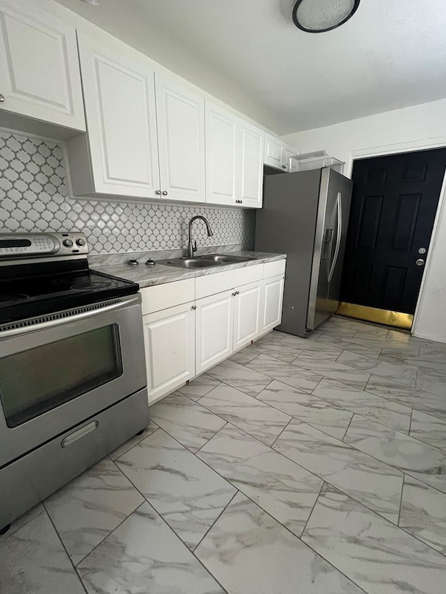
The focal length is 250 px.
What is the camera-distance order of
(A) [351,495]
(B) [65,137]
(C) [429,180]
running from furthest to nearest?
(C) [429,180]
(B) [65,137]
(A) [351,495]

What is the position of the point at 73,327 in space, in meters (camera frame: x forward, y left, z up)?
(1.09, 0.65, -0.13)

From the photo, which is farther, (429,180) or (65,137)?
(429,180)

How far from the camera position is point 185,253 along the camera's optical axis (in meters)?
2.43

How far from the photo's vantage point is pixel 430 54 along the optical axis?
5.81 feet

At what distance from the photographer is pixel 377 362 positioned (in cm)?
240

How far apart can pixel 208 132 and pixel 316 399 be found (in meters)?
2.25

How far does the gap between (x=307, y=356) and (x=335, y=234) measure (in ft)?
4.59

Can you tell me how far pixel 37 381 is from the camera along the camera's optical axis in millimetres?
1061

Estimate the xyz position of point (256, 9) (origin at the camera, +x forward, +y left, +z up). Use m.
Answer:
(1.40, -0.19, 1.65)

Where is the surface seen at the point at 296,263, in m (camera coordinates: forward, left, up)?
(2.76, -0.80, 0.37)

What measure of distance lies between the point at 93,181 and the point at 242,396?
68.4 inches

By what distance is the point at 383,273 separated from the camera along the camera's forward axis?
3190mm

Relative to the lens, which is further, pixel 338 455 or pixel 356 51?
pixel 356 51

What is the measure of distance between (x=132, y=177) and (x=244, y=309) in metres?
1.42

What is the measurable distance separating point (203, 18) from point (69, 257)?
5.34 ft

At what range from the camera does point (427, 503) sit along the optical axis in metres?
1.20

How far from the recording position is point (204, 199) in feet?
6.87

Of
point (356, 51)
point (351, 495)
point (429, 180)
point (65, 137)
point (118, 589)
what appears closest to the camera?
point (118, 589)

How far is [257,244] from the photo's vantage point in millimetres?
3025

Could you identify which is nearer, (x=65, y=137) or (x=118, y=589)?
(x=118, y=589)

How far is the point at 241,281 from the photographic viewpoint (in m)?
2.23

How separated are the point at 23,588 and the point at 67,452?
407 mm
